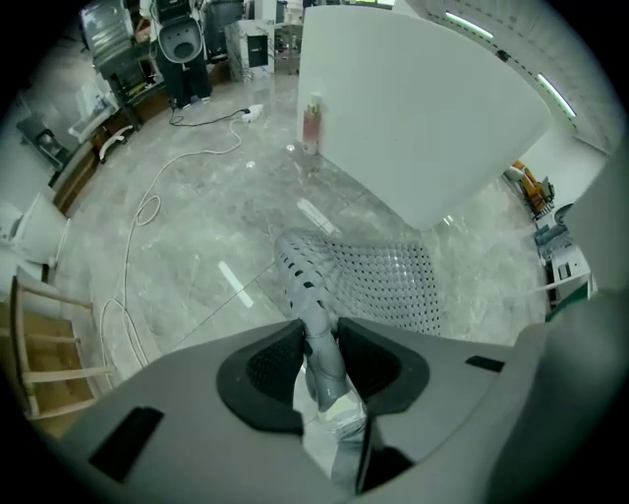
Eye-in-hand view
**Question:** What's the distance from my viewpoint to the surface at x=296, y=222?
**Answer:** Maybe 47.9 centimetres.

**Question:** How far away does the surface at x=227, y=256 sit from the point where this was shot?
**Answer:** That's 41.2 centimetres.

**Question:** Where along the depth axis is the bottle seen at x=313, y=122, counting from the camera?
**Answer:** About 48.2 centimetres from the camera.

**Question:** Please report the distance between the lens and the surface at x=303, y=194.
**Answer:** The surface at x=303, y=194 sits about 52.5 centimetres away.

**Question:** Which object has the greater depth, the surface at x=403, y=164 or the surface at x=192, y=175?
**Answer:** The surface at x=192, y=175 is farther.

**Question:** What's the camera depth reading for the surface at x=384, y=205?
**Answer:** The depth is 55.9 centimetres.

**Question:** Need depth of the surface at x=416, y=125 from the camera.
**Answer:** Maybe 28.7 centimetres.

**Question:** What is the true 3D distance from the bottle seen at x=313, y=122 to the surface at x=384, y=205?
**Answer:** Around 44.1 centimetres.

